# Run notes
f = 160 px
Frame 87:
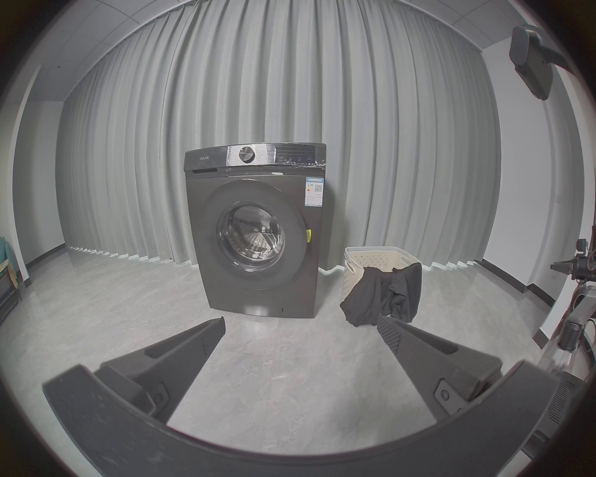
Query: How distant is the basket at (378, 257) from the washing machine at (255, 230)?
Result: 733 mm
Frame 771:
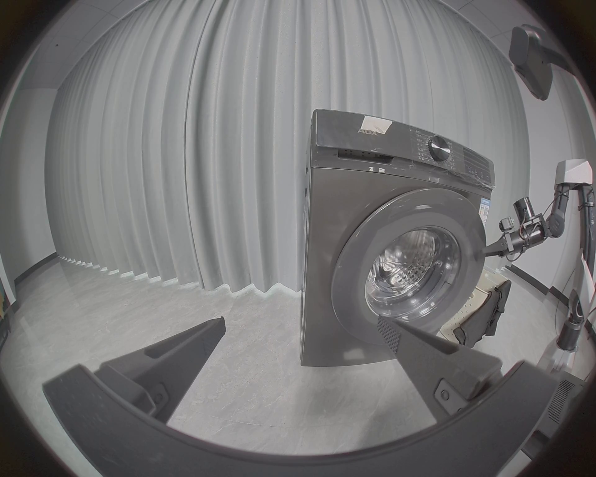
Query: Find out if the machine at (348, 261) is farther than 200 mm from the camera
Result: Yes
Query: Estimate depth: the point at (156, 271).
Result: 988 mm
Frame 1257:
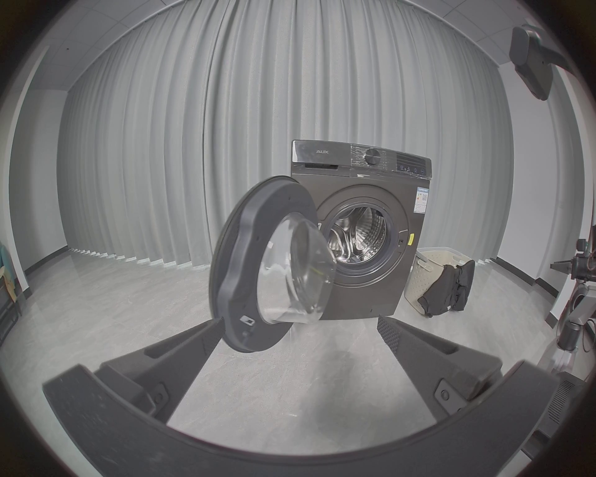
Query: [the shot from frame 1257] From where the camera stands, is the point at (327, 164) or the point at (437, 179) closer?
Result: The point at (327, 164)
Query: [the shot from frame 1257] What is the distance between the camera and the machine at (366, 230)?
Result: 898 mm
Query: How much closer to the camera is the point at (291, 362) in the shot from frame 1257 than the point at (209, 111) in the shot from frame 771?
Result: 91 mm
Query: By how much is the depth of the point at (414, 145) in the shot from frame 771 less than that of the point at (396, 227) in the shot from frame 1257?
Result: 349 mm
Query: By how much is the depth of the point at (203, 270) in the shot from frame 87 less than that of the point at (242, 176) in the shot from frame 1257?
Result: 335 mm
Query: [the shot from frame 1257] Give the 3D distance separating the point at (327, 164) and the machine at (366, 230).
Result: 514 mm
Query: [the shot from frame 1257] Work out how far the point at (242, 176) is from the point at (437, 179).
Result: 1536 mm
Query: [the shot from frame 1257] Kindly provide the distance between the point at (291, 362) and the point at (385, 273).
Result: 577 mm
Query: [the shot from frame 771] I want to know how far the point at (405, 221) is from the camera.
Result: 318 mm
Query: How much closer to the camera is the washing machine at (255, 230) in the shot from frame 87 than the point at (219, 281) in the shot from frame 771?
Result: 282 mm
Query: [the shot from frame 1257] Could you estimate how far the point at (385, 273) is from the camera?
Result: 691 mm
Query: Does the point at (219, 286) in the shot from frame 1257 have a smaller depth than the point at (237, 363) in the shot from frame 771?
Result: Yes
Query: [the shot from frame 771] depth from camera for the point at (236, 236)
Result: 922 mm
